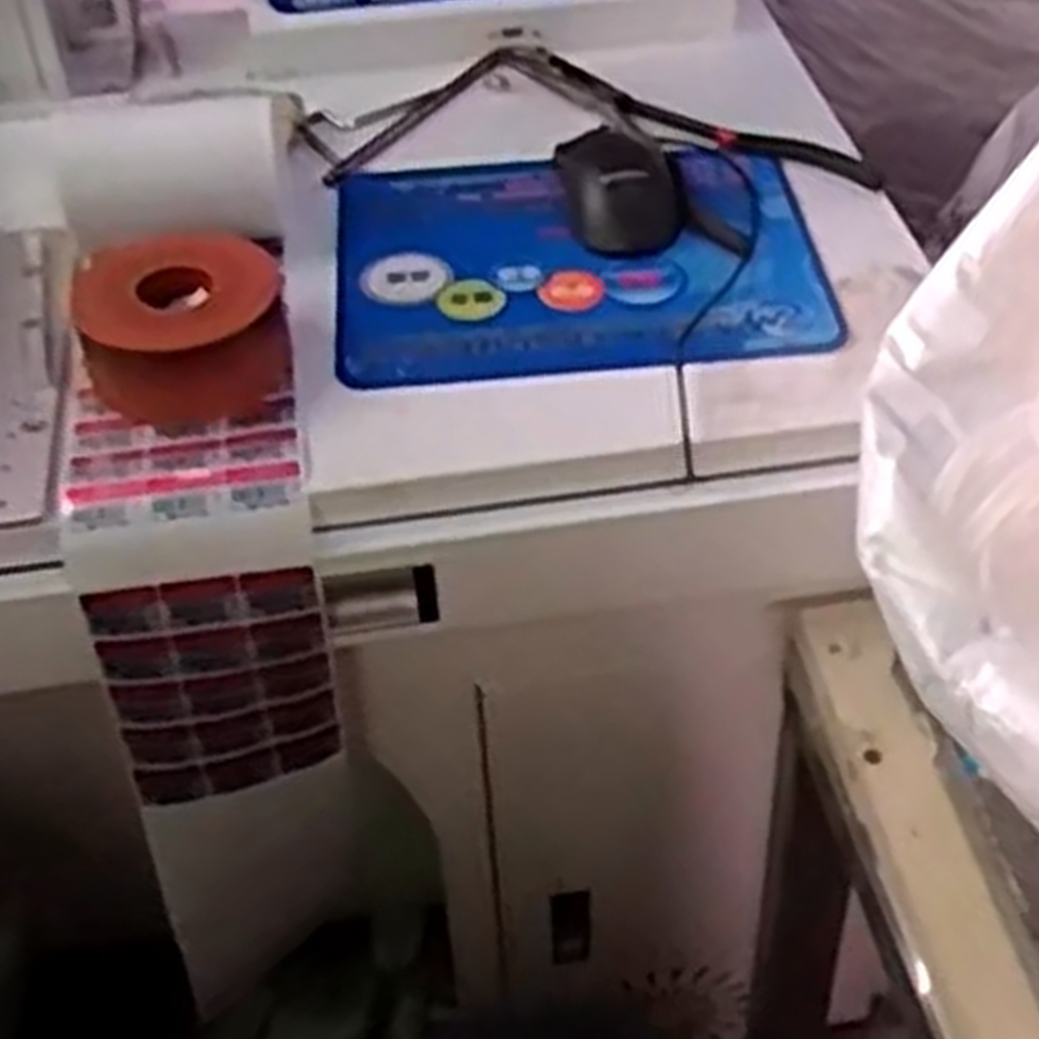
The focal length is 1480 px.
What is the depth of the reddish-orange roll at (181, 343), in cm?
73.7
